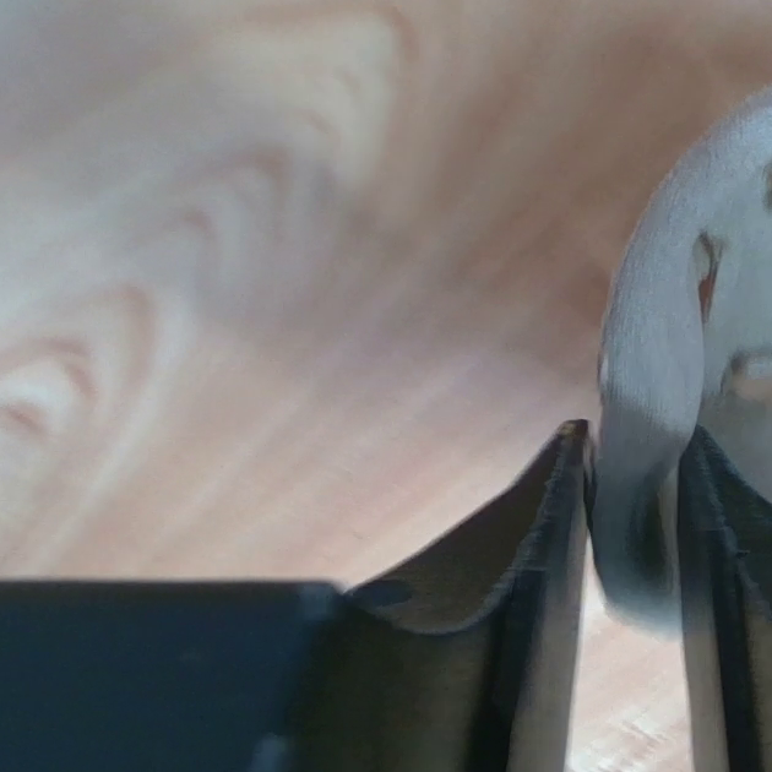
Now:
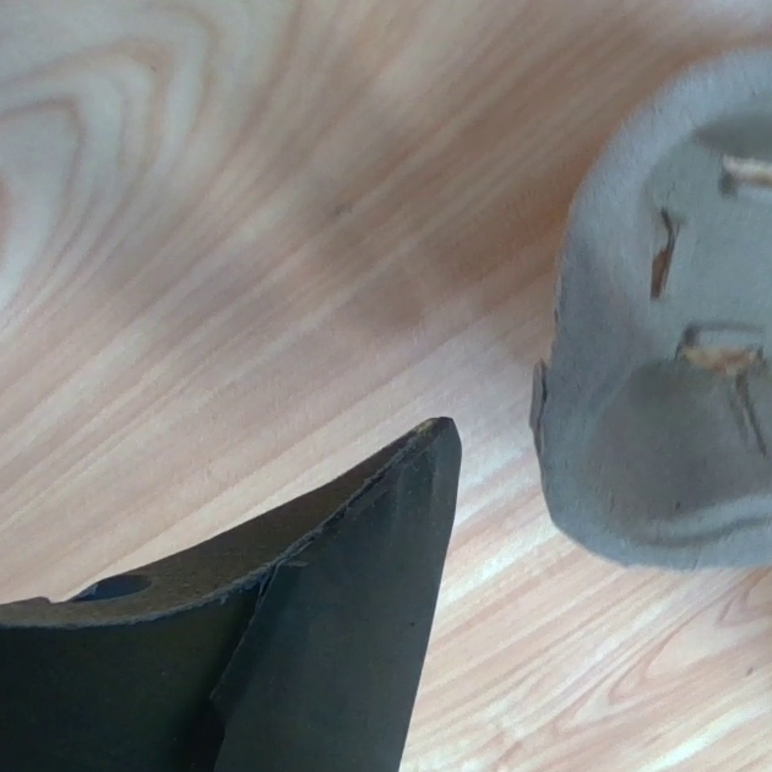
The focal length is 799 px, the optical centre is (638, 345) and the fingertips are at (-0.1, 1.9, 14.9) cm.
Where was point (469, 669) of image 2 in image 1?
[604, 679]
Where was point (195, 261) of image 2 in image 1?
[327, 344]
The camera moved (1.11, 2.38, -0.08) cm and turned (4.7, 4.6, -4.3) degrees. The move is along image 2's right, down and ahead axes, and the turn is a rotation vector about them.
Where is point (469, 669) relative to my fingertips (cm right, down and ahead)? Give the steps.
In image 1: (604, 679)
Lens distortion: small
With the camera's turn undone = (604, 679) rotated by (-4.7, -4.6, 4.3) degrees = (508, 756)
Shift in y = 756 - 669 = 87 px
Pixels from centre = 756 - 345 = 411 px
Depth = (focal length × move down - pixels from centre × move ahead) / shift = (799 × 2.38 - 411 × (-0.08)) / 87 = (1901.62 - (-32.88)) / 87 = 1934.5 / 87 = 22.2 cm
Right of the camera = (x - centre x) × depth / focal length = (469 - 638) × 22.2 / 799 = -4.7 cm
Down from the camera = (y - centre y) × depth / focal length = (669 - 345) × 22.2 / 799 = 9.0 cm
From the fingertips = (right, down, depth) - fingertips = (-4.7, 9.0, 22.2) - (-0.1, 1.9, 14.9) = (-4.6, 7.1, 7.3) cm
Between the fingers? no
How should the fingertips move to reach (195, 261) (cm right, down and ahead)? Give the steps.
In image 1: (327, 344)
Lens distortion: small
With the camera's turn undone = (327, 344) rotated by (-4.7, -4.6, 4.3) degrees = (248, 384)
Shift in y = 384 - 261 = 123 px
Pixels from centre = 384 - 345 = 39 px
Depth = (focal length × move down - pixels from centre × move ahead) / shift = (799 × 2.38 - 39 × (-0.08)) / 123 = (1901.62 - (-3.12)) / 123 = 1904.74 / 123 = 15.5 cm
Right of the camera = (x - centre x) × depth / focal length = (195 - 638) × 15.5 / 799 = -8.6 cm
Down from the camera = (y - centre y) × depth / focal length = (261 - 345) × 15.5 / 799 = -1.6 cm
From the fingertips = (right, down, depth) - fingertips = (-8.6, -1.6, 15.5) - (-0.1, 1.9, 14.9) = (-8.5, -3.5, 0.6) cm
Between the fingers? no
